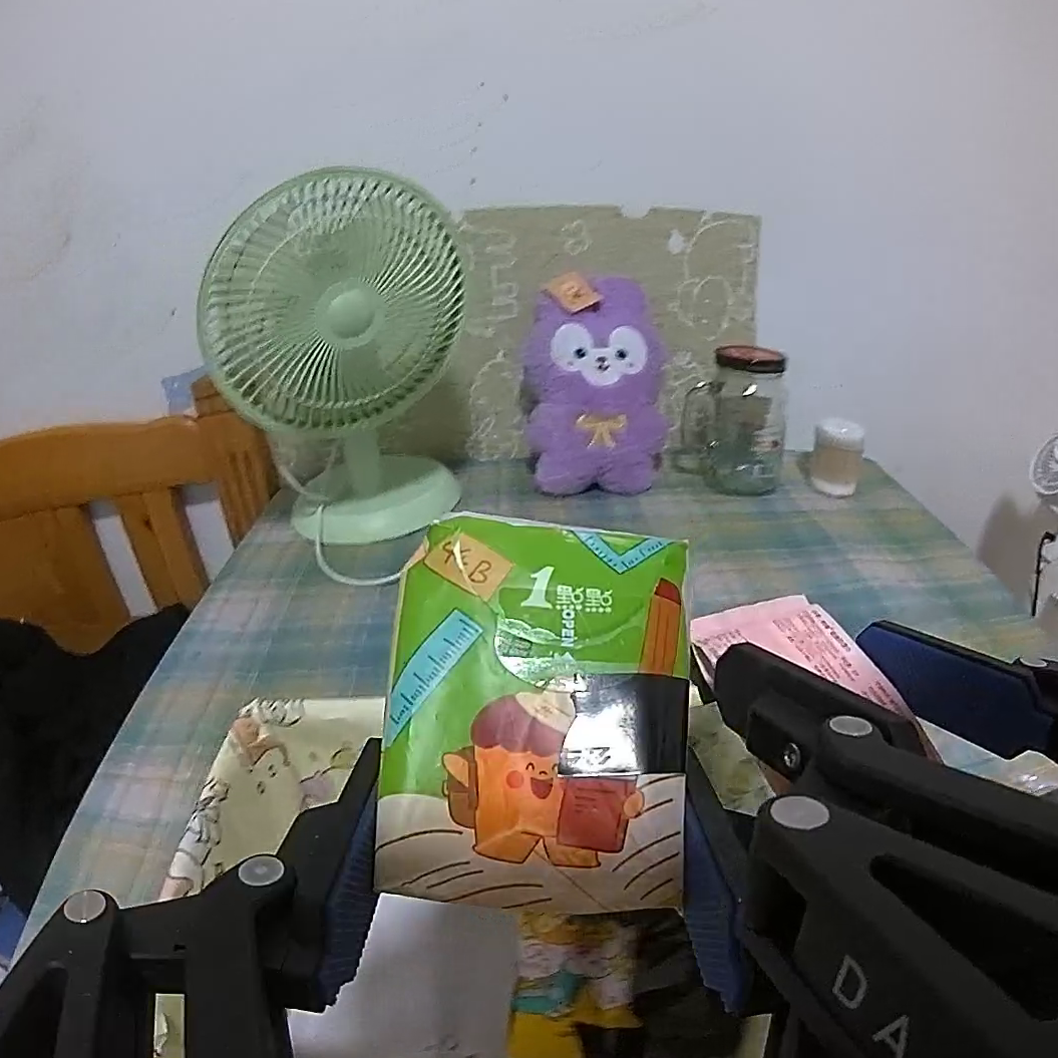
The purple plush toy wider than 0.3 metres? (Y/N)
N
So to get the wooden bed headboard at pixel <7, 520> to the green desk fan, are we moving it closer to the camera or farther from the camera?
closer
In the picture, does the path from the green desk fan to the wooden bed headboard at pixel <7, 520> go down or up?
down
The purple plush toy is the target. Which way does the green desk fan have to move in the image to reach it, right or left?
right
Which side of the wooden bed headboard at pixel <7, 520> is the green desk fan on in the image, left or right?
right
